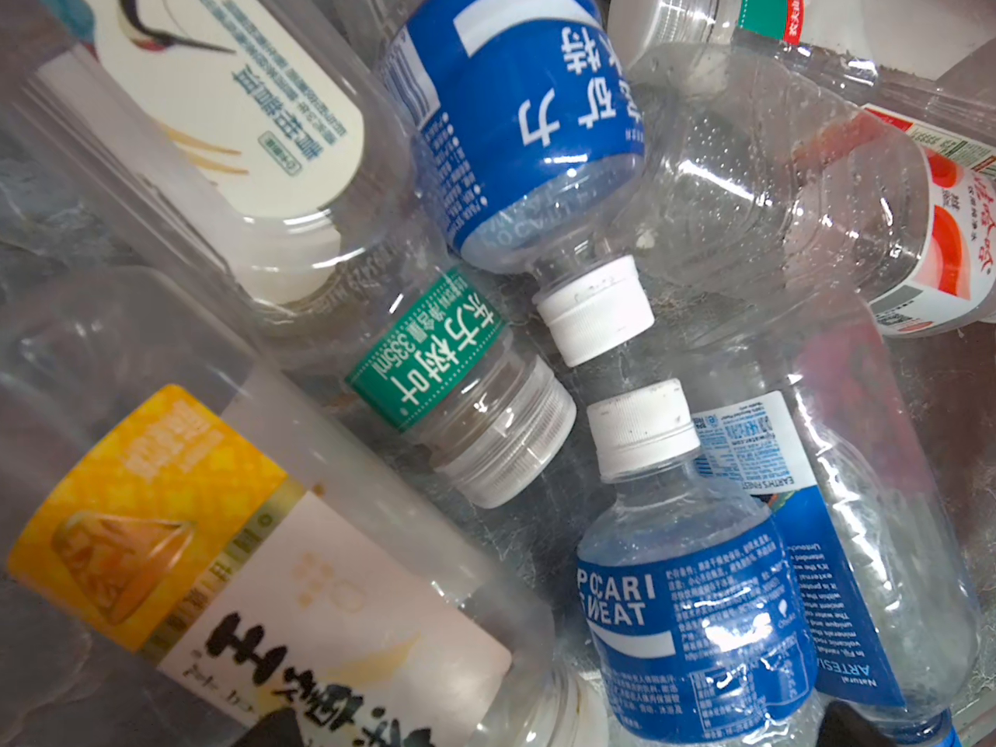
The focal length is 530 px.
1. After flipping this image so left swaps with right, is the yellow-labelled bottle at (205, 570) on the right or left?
right
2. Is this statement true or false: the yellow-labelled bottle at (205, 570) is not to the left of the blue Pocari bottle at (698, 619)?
false
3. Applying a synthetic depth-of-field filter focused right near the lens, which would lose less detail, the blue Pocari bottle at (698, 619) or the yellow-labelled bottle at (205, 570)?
the yellow-labelled bottle
